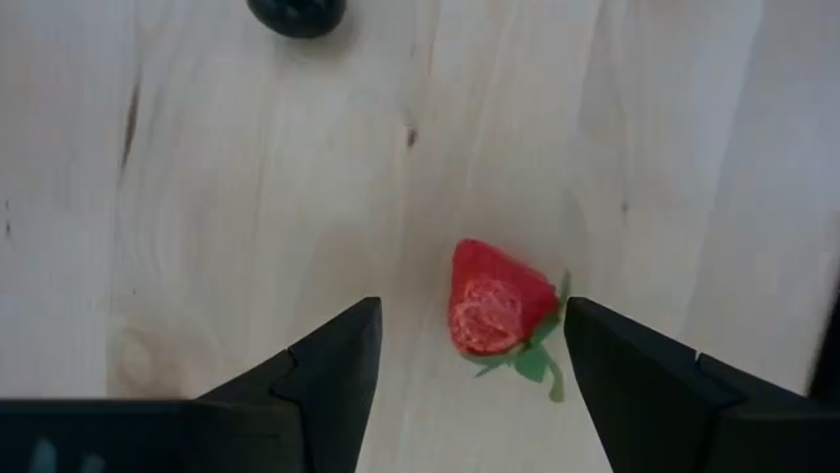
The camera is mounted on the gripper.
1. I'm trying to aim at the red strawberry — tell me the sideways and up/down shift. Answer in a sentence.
To aim the arm at the red strawberry, jog it 0.01 m right and 0.00 m up.
